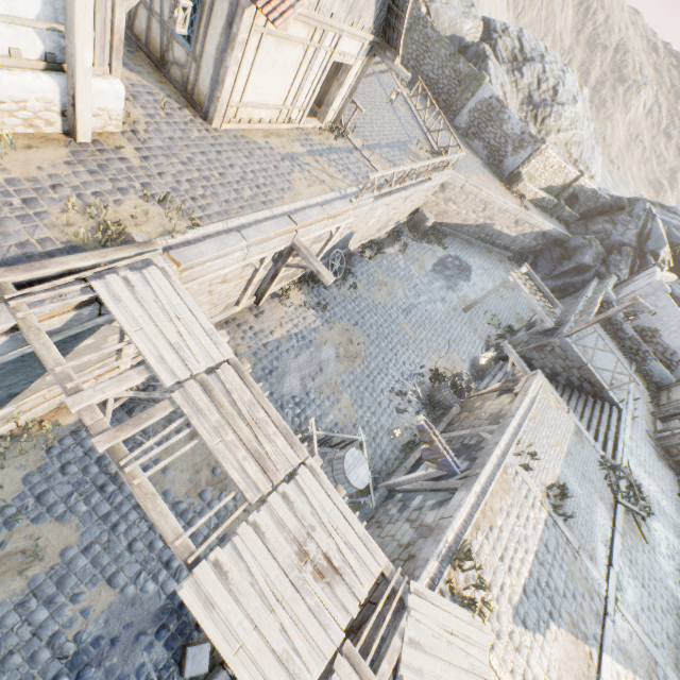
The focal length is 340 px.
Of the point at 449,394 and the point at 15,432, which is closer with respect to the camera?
the point at 15,432

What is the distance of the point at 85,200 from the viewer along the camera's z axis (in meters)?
6.04

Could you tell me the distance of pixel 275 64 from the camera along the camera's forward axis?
889 cm

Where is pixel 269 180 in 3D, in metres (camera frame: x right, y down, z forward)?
(-1.93, -4.37, 9.30)

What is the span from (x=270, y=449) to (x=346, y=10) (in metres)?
11.1

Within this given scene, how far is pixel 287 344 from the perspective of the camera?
1103 centimetres

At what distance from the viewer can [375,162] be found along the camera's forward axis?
13.8 metres

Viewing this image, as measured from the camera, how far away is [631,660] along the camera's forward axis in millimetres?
7668

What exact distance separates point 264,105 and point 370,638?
40.8 ft

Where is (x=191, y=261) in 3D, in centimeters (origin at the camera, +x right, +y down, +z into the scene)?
(-281, -148, 644)

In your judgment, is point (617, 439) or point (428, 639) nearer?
point (428, 639)

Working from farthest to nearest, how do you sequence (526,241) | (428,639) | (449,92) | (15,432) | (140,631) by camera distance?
(526,241) > (449,92) > (15,432) > (140,631) > (428,639)

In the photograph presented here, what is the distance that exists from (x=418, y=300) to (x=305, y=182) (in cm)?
852

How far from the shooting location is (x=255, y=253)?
7992 millimetres

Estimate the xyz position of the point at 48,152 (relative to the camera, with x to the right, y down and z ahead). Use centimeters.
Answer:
(-524, -337, 611)

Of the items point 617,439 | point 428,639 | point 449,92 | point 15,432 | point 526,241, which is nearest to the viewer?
point 428,639

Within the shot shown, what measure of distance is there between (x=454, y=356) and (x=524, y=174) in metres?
16.1

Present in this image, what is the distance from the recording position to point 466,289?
20141 mm

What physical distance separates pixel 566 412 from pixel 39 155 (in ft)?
51.5

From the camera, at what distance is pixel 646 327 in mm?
19109

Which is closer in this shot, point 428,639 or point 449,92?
point 428,639

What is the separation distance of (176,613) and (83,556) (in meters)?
2.04

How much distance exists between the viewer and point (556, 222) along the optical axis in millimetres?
27219
